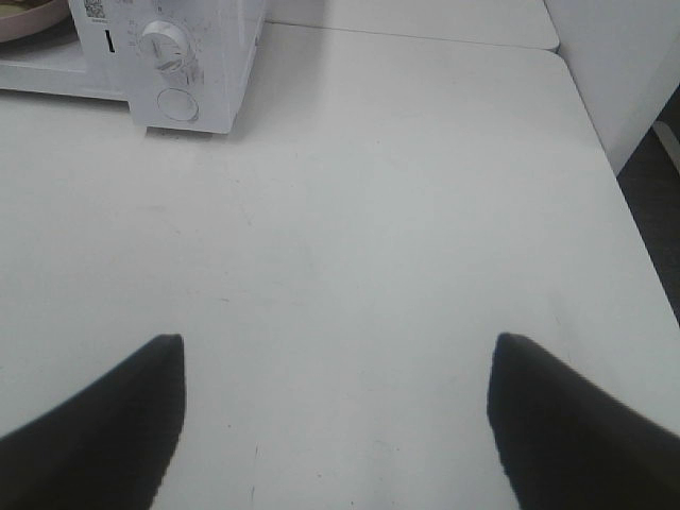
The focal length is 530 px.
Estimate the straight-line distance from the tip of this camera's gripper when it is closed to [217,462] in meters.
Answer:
0.258

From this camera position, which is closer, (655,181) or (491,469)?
(491,469)

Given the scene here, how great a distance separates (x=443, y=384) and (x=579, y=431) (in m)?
0.311

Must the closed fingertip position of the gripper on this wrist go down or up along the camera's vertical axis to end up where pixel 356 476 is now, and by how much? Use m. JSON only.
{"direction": "down", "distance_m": 0.123}

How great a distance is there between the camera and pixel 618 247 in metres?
0.483

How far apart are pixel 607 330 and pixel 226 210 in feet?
1.087

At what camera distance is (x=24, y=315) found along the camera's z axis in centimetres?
39.5

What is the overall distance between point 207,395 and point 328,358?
0.289ft

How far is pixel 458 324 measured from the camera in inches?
16.39

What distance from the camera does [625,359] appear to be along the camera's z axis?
0.409 metres

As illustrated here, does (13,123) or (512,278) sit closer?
(512,278)

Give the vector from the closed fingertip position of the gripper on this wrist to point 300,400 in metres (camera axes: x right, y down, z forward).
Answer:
(-0.027, 0.084, 0.248)

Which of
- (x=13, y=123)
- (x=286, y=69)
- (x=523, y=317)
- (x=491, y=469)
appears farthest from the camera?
(x=286, y=69)

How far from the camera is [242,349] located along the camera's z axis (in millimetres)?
390

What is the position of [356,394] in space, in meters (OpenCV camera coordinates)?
(0.012, 0.113, 0.374)

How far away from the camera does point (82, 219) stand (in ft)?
1.496

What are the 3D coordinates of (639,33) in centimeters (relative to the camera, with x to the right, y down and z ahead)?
(29.4, -19.7, 52.6)

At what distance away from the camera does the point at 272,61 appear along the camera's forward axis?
627 millimetres

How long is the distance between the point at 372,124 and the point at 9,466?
52.6cm

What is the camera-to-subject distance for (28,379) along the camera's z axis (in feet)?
1.197

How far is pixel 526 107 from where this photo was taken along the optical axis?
0.607 meters

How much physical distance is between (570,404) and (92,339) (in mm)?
372

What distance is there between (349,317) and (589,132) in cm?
36.4

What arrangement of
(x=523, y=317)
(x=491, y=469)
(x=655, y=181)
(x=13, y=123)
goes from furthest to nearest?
1. (x=655, y=181)
2. (x=13, y=123)
3. (x=523, y=317)
4. (x=491, y=469)

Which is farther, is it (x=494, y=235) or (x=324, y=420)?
(x=494, y=235)

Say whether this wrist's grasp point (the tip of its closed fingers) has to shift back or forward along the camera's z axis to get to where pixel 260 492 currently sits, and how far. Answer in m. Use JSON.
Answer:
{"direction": "forward", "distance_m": 0.209}

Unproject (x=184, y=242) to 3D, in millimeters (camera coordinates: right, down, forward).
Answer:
(-130, 7, 447)
